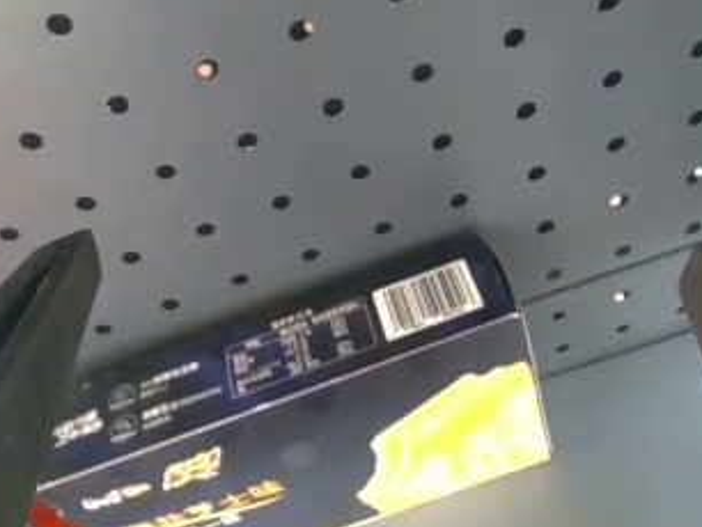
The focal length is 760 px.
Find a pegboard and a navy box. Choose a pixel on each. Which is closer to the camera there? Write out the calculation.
Pegboard: pixel (271, 79), depth ≈ 19.6 cm
Navy box: pixel (342, 404), depth ≈ 23.3 cm
Depths: 19.6 < 23.3
Closer to the camera: pegboard
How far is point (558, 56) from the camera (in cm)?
20.4
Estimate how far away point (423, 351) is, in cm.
22.3
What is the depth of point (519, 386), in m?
0.24
